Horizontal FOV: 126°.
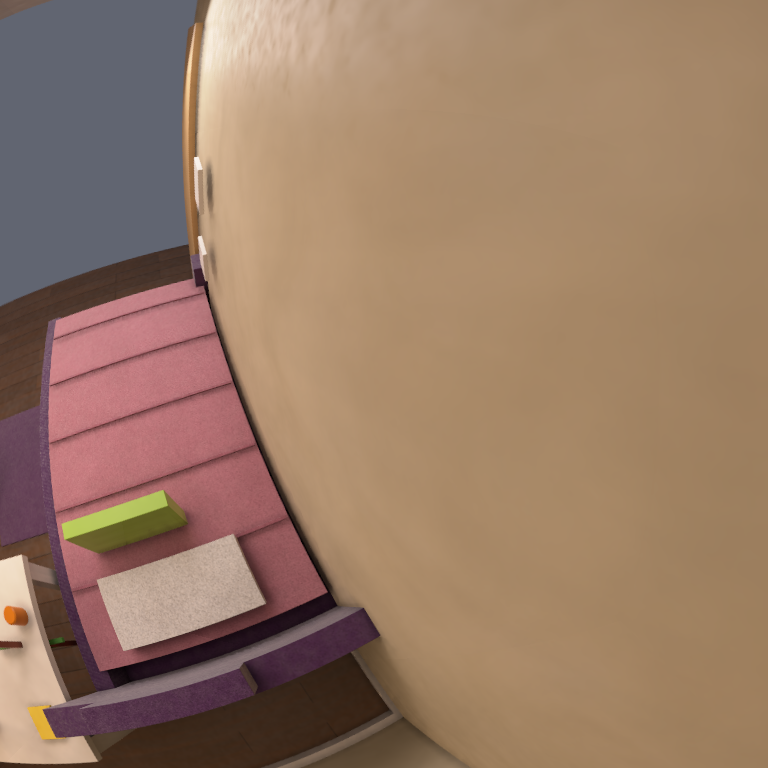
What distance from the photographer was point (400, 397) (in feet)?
1.16

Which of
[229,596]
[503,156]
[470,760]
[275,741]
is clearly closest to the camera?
[503,156]

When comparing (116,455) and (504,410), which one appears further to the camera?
(116,455)

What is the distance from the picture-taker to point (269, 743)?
102.9 centimetres

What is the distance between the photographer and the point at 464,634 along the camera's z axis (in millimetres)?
385

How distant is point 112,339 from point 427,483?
1961 mm

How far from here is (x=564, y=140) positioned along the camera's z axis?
5.26 inches

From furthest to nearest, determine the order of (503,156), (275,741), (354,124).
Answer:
(275,741) → (354,124) → (503,156)

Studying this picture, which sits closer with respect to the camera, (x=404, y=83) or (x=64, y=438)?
(x=404, y=83)

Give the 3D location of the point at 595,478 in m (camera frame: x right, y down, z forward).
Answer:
(0.129, 0.058, 0.181)

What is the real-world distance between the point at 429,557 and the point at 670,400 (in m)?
0.35

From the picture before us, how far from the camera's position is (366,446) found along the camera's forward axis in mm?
465

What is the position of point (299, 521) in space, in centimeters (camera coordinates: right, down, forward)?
(-33.6, 54.7, 129.2)

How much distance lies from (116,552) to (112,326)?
1249 millimetres

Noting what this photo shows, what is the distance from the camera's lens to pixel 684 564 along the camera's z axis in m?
0.13

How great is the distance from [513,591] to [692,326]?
0.28 metres

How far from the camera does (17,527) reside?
1.16m

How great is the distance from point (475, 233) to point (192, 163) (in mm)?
1980

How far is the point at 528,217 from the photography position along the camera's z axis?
0.17 meters

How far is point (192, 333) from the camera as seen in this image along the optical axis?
66.25 inches

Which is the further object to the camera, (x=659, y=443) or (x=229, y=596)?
(x=229, y=596)

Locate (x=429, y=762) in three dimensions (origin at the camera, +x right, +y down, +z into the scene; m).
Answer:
(0.171, 1.421, 0.748)

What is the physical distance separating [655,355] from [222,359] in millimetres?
1786
